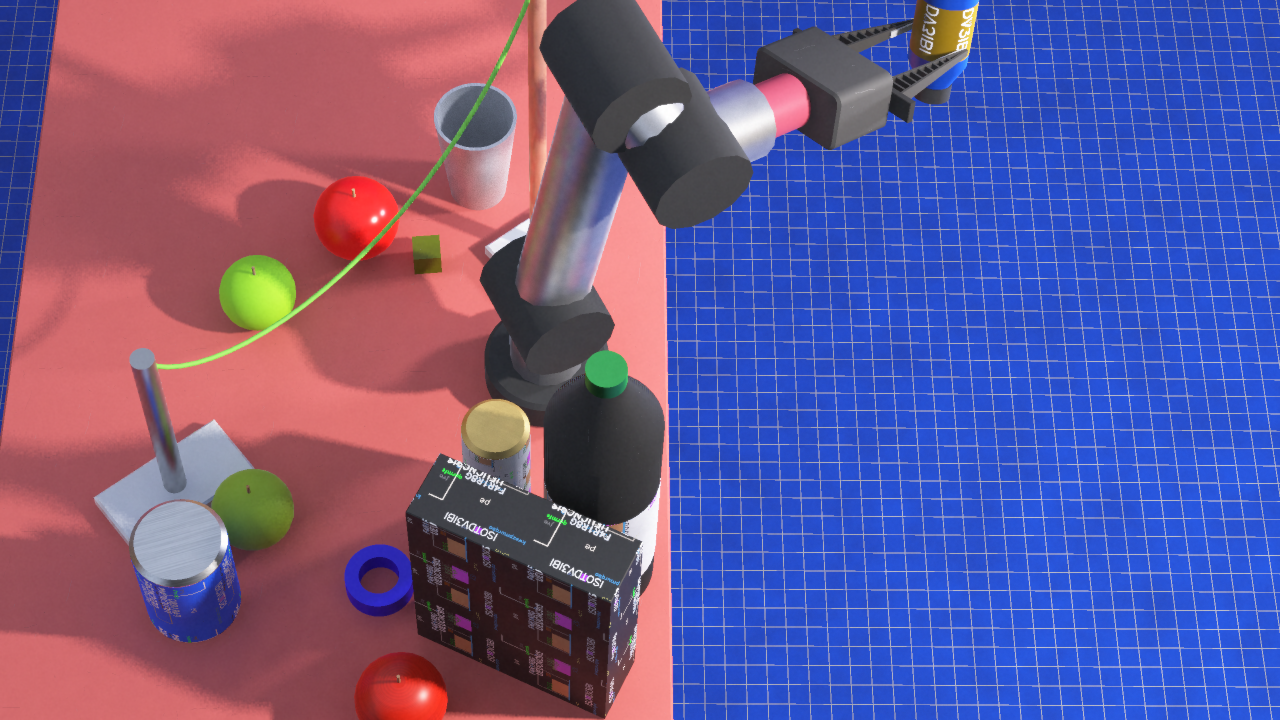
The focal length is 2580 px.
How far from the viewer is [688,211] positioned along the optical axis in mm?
1843

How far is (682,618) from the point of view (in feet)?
9.326

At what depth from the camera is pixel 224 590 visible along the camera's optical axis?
197.4 centimetres

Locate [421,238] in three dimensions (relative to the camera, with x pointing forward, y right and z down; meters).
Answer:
(2.189, -0.186, -0.103)

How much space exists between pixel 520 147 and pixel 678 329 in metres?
0.792

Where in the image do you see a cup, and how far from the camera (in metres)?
[478,144], 2.232 metres

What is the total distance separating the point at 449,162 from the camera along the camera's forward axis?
7.135ft

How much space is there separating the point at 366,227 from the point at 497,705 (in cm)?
42.5

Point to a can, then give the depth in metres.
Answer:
(185,570), 1.930 metres

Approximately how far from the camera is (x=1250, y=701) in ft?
9.232

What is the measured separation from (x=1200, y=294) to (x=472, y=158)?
48.63 inches

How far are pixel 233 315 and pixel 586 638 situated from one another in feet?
1.492

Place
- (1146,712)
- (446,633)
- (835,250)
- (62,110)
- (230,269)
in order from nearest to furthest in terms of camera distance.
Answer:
(446,633) → (230,269) → (62,110) → (1146,712) → (835,250)

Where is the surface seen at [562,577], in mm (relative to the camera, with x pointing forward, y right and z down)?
(1823, -55, 154)

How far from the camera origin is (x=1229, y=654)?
9.323ft

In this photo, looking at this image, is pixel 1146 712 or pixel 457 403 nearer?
pixel 457 403

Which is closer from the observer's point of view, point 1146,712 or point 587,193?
point 587,193

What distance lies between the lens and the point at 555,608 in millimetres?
1866

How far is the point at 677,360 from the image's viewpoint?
9.873ft
